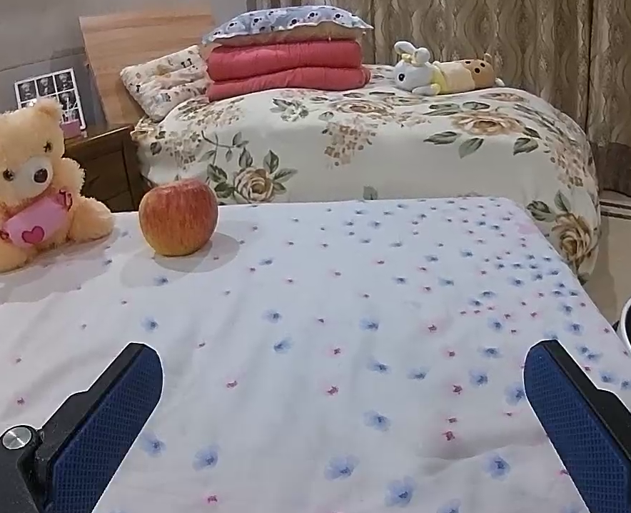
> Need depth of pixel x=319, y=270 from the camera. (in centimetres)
43.0 centimetres from the camera.
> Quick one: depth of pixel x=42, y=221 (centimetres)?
Estimated at 46.6 centimetres.
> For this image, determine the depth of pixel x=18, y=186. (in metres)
Pixel x=18, y=186 sits about 0.430 metres away.
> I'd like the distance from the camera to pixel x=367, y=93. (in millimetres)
Roughly 1311 millimetres.
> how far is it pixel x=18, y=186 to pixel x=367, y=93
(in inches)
Best guess: 43.7 inches.
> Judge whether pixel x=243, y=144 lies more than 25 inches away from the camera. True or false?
true
